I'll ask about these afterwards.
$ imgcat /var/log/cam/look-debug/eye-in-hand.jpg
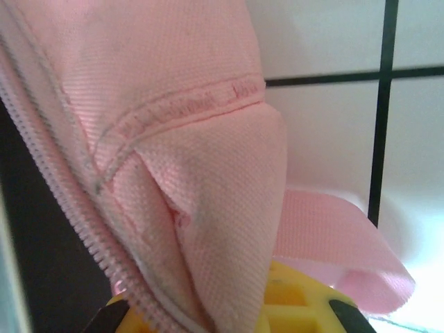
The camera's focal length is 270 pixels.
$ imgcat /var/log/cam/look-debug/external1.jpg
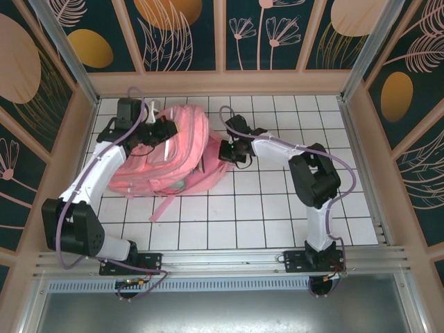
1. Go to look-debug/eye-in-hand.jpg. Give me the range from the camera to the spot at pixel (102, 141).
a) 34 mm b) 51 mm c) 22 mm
b
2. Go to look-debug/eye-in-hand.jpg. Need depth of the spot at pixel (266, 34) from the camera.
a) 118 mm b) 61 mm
a
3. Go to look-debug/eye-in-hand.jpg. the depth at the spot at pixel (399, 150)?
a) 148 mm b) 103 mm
b
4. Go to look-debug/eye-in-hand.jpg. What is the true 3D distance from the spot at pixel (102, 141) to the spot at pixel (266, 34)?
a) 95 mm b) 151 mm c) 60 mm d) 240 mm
a
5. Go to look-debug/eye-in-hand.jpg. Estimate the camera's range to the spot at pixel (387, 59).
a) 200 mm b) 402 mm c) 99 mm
c
